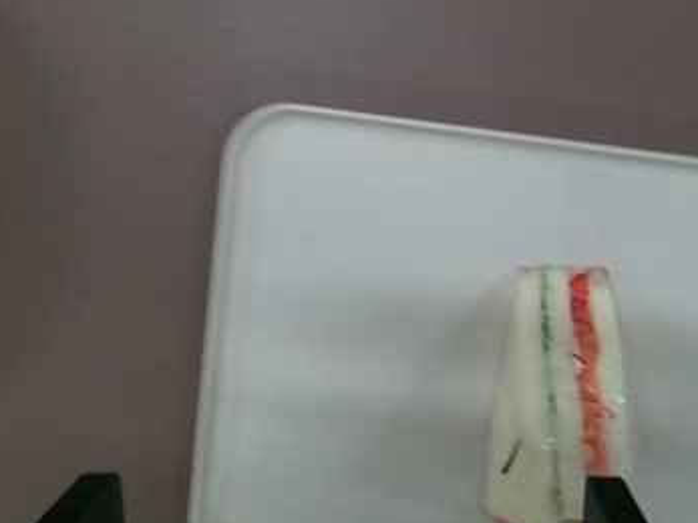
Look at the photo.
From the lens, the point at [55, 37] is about 0.423 m away.
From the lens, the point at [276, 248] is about 0.427 m away.
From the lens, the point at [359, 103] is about 0.413 m away.
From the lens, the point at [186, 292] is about 0.437 m away.
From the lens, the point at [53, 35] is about 0.423 m away.
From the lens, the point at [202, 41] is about 0.416 m away.
